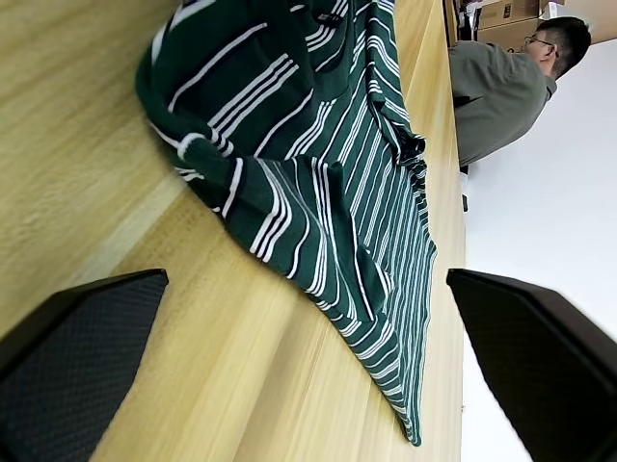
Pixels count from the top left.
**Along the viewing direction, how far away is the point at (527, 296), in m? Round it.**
It's about 0.06 m away.

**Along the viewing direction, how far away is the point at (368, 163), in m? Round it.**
It's about 0.26 m away.

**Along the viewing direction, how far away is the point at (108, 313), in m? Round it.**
It's about 0.06 m away.

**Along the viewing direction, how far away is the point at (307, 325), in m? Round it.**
It's about 0.18 m away.

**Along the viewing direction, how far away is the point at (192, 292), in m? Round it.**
It's about 0.11 m away.

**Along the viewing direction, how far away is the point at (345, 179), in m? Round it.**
It's about 0.22 m away.

